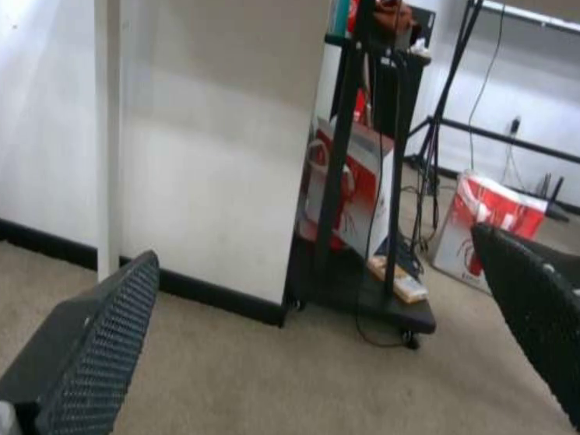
**Question:** Give the 3D distance separating the black rack seen at <367, 190> and pixel <370, 262>. In mm, please. Write n/a for anything that's not in the picture.
**Answer:** 208

**Question:** What's the camera depth reading for pixel <427, 103> (mm)?
**Answer:** 2764

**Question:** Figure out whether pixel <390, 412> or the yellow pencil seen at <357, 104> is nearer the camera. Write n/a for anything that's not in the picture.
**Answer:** n/a

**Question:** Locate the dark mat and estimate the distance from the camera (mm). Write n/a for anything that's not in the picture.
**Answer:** n/a

